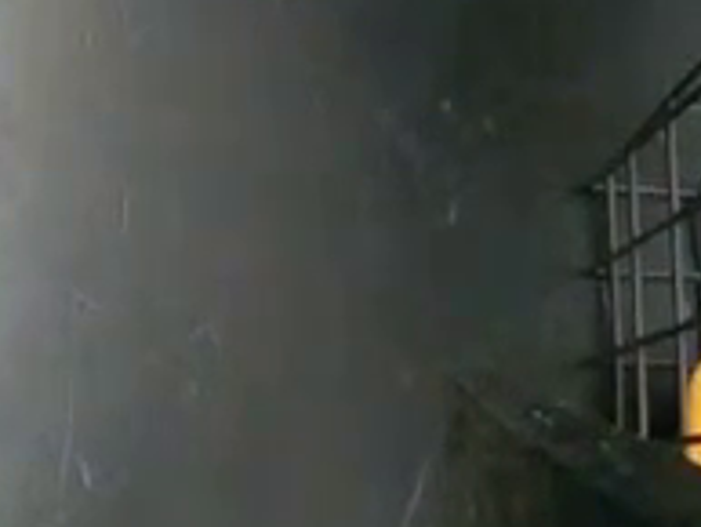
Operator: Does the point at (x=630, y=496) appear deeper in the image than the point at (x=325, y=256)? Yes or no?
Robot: no
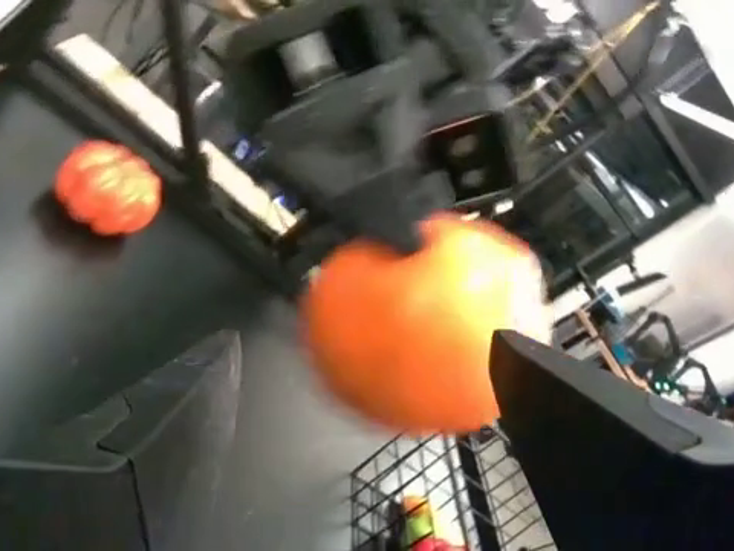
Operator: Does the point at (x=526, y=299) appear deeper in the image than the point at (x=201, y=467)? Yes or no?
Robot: yes
